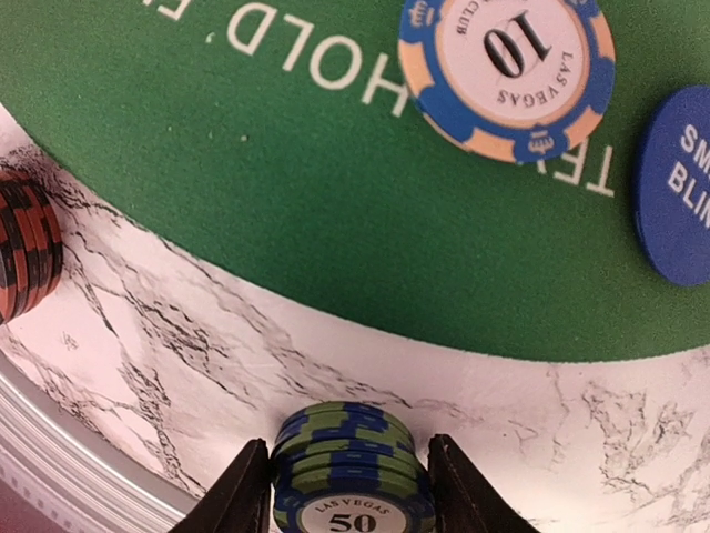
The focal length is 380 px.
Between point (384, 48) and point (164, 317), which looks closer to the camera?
point (384, 48)

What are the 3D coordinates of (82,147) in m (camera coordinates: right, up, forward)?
(-0.062, 0.027, 0.072)

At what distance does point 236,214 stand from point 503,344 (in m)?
0.066

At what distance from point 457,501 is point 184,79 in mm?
104

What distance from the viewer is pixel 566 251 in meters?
0.074

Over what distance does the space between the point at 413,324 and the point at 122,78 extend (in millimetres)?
84

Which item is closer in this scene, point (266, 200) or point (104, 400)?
point (266, 200)

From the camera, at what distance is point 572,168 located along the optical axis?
0.067 m

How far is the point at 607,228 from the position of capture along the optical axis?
71 mm

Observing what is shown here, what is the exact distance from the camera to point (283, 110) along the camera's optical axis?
0.068 meters

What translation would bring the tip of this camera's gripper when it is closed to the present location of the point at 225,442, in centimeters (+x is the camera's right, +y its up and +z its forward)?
(-3.7, -0.2, 0.9)

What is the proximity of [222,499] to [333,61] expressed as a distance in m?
0.088

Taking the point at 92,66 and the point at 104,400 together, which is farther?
the point at 104,400

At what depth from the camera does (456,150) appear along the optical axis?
68 millimetres

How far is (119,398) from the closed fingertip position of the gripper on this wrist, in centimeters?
7.4

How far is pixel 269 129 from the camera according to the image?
0.069 metres

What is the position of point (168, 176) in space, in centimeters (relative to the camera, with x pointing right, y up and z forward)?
(-3.8, 1.9, 7.4)

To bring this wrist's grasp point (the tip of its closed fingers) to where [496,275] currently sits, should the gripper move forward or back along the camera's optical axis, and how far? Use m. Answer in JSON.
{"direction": "back", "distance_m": 0.017}

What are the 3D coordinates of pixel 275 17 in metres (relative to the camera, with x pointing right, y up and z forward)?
(-0.013, 0.047, 0.062)

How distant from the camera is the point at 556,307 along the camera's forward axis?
0.256 feet

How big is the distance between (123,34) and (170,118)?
0.024 meters

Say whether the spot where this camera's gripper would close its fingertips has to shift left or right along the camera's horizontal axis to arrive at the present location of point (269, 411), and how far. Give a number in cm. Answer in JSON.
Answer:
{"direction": "left", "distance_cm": 2.2}

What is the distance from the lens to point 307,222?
7.5cm

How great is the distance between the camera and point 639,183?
0.063m

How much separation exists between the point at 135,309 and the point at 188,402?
3.1cm
